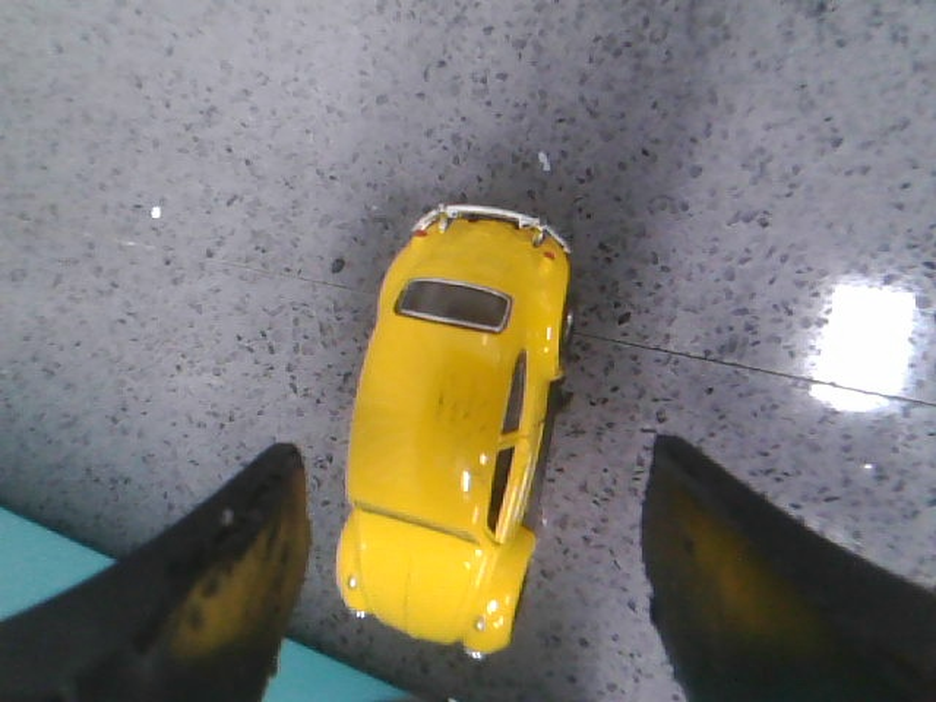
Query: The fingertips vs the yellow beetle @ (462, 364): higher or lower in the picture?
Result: The fingertips are lower in the picture.
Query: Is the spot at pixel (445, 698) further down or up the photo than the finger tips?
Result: The spot at pixel (445, 698) is further down in the photo.
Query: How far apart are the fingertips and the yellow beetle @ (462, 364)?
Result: It measures 4.2 cm.
